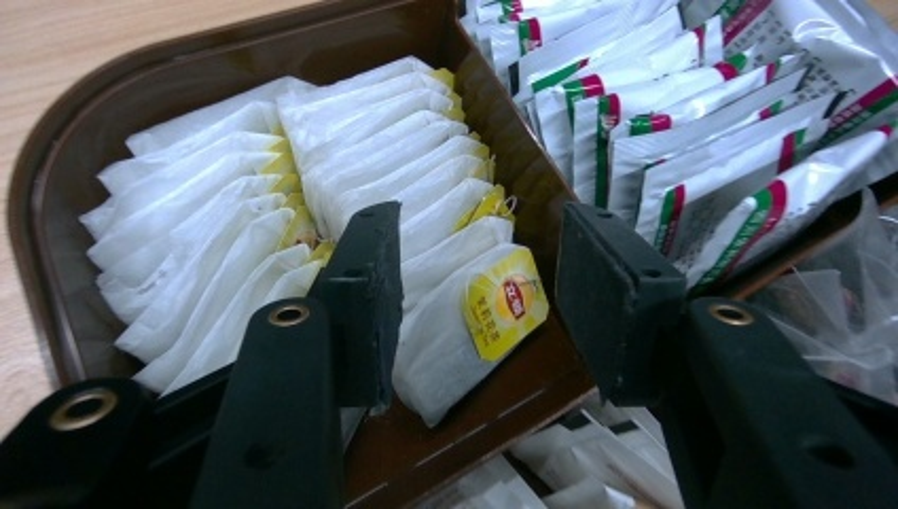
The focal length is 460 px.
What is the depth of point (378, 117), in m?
0.14
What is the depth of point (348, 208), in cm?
13.3
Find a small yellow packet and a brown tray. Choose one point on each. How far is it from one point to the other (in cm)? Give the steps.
Small yellow packet: pixel (507, 302), depth ~ 14.4 cm
Brown tray: pixel (322, 41), depth ~ 14.1 cm
Offset across the image ~ 9.9 cm
Depth offset = 14.4 - 14.1 = 0.3 cm
Total distance = sqrt(offset across the image**2 + depth offset**2) = sqrt(9.9**2 + 0.3**2) = 9.9 cm
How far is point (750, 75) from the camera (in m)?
0.14
